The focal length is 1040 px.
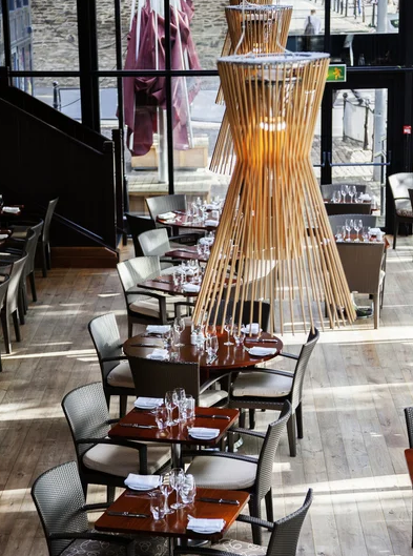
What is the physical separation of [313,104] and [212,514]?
2.60m

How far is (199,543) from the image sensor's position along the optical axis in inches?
251

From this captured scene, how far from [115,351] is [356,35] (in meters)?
7.87

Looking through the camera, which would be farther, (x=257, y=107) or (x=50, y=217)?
(x=50, y=217)

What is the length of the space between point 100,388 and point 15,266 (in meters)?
3.51

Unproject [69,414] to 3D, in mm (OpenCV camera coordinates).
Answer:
(-865, 865, 6592)

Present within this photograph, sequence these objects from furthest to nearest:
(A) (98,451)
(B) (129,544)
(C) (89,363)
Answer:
1. (C) (89,363)
2. (A) (98,451)
3. (B) (129,544)

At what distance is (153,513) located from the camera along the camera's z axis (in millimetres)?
5425

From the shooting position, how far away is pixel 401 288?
1235 centimetres

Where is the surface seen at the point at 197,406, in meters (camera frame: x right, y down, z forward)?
(-0.07, 0.89, 7.24)

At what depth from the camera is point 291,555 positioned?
5.29m

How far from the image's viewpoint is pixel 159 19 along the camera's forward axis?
14561mm

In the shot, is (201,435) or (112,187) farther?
(112,187)

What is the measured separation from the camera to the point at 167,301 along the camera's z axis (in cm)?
1015

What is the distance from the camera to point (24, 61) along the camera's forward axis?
14754 mm

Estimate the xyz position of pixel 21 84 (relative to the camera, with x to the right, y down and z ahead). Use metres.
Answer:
(-2.64, -2.76, 14.85)

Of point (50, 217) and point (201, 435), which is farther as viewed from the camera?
point (50, 217)

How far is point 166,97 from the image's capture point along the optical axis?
1477 centimetres

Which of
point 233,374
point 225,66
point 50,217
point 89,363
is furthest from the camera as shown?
point 50,217

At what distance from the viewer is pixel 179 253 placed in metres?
11.1

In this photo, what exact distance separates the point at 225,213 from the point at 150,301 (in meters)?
6.30

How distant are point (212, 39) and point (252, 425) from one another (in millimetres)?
7806

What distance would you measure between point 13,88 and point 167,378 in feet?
26.0
